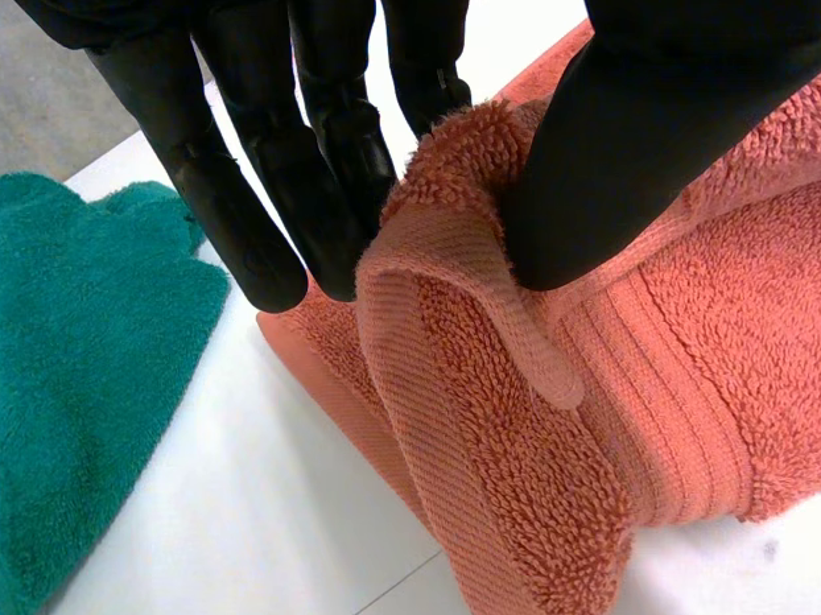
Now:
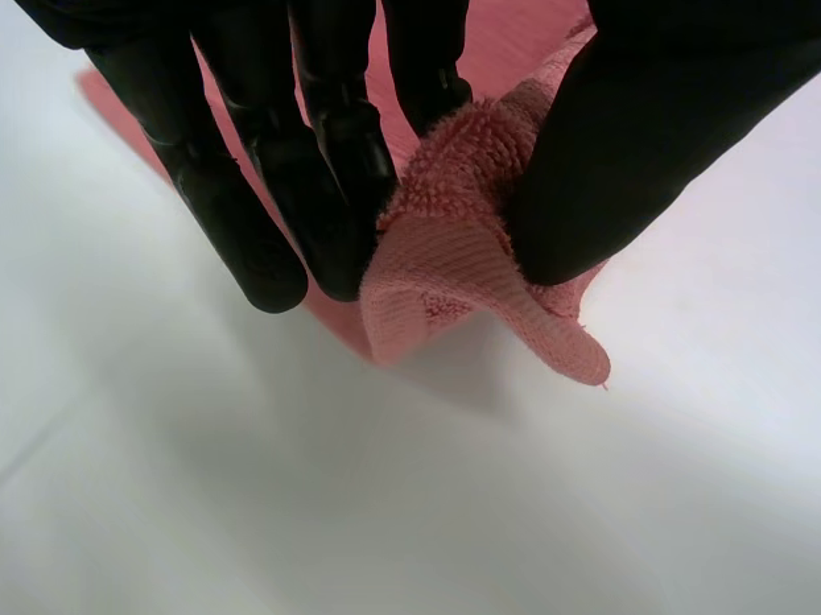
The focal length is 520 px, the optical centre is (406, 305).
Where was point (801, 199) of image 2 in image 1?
out of view
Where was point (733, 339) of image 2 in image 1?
out of view
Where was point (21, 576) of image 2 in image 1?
out of view
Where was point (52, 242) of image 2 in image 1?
[271, 445]
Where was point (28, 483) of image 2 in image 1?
out of view
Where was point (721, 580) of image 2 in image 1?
out of view
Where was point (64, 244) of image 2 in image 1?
[283, 452]
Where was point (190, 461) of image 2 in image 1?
out of view
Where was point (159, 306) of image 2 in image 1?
[378, 572]
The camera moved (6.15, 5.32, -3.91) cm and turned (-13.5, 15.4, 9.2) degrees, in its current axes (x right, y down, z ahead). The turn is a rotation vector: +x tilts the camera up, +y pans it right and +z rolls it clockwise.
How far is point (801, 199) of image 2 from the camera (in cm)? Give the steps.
In image 1: out of view, so can't triangulate
Depth by eye ≈ 20.5 cm
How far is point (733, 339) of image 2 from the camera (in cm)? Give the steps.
In image 1: out of view, so can't triangulate
Depth by eye ≈ 18.9 cm
